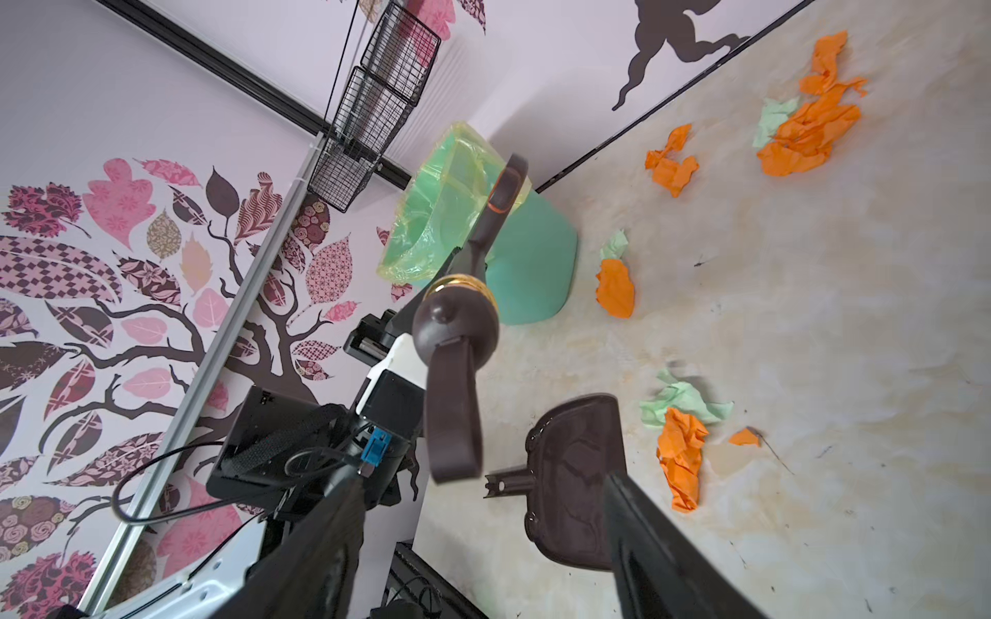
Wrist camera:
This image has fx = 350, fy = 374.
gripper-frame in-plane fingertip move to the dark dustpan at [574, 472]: right: 0.12 m, down: 0.28 m
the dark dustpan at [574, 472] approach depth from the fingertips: 0.22 m
